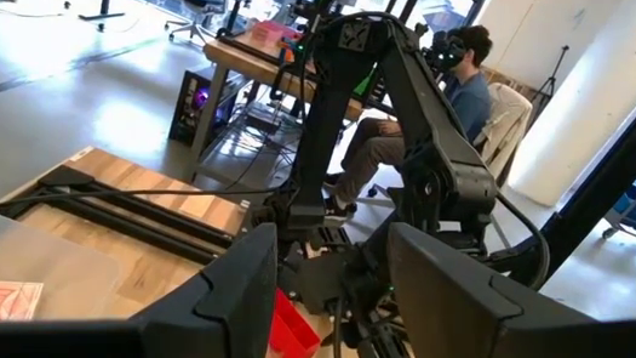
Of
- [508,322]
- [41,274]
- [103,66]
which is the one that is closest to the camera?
[508,322]

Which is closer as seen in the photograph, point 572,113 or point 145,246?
point 145,246

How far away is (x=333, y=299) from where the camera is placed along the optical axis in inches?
15.34

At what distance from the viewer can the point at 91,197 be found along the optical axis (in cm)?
62.0

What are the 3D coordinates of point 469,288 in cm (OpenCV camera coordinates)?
(2.6, 1.9, 6.9)

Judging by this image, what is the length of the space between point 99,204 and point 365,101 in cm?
137.3

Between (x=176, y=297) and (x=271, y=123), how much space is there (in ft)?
8.997

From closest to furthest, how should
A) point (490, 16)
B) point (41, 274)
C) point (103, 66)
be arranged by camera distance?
point (41, 274) < point (103, 66) < point (490, 16)

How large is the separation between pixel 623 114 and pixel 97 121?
443.7cm

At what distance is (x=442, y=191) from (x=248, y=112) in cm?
251.8

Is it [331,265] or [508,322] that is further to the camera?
[331,265]

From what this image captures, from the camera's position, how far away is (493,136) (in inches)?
80.98

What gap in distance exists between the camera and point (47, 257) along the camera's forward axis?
1.681 ft

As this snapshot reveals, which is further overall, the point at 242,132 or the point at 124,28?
the point at 124,28

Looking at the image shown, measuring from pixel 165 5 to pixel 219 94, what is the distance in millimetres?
3384

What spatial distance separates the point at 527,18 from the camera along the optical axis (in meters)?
4.273

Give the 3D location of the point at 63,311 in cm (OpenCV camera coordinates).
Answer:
(-30.8, 16.0, 46.3)

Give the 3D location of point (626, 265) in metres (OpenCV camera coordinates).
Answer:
(2.902, 0.807, 3.790)

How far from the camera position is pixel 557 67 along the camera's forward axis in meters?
4.346

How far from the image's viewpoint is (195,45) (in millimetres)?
4536

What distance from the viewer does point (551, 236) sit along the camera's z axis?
1.797 feet

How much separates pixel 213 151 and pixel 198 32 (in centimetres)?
271.8

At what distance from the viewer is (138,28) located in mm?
4281
